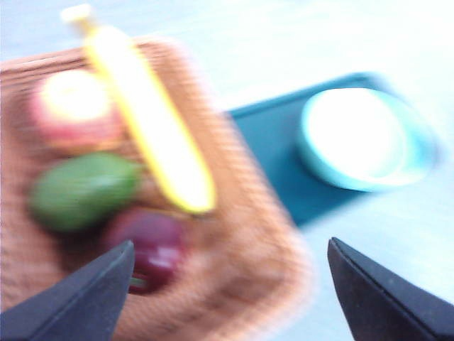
From where the picture was taken, the plum at (152,245) is about 0.225 m away.
In the wrist camera view, aligning the jaws with the wicker basket at (241,270) takes a move of 0.007 m to the right and 0.114 m down.
To be level with the wicker basket at (241,270), the gripper must still advance 0.134 m.
To aim directly at the red-yellow apple at (74,107), the end effector must shift, in its own camera frame, up.
Relative to my fingers, the green oval fruit at (82,190) is on my left.
The gripper's remaining advance to be level with the green oval fruit at (82,190) is 0.116 m.
Measured left/right from the fingertips, the red-yellow apple at (74,107) sits 0.127 m to the left.
